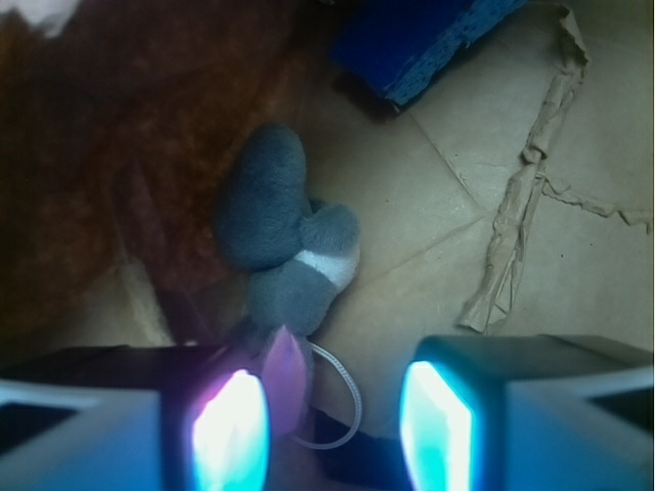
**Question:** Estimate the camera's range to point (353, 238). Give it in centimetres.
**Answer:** 11.1

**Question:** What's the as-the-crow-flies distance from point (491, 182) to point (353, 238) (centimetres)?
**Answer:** 5.7

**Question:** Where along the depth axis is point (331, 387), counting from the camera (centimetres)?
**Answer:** 12.7

